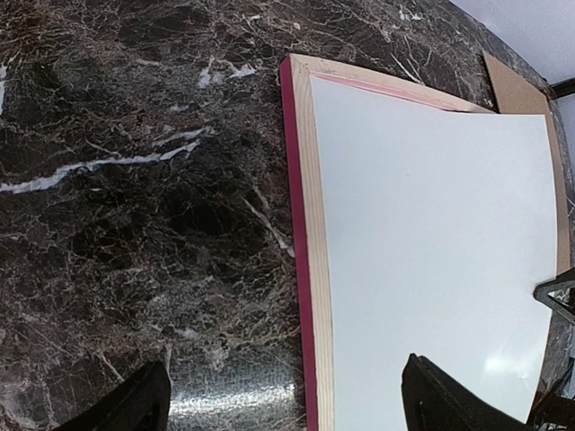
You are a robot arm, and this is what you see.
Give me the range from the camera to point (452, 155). 26.5cm
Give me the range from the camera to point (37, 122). 14.7cm
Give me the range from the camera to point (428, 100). 25.5cm
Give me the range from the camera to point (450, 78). 30.1cm
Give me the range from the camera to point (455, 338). 24.9cm
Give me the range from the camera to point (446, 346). 24.6cm
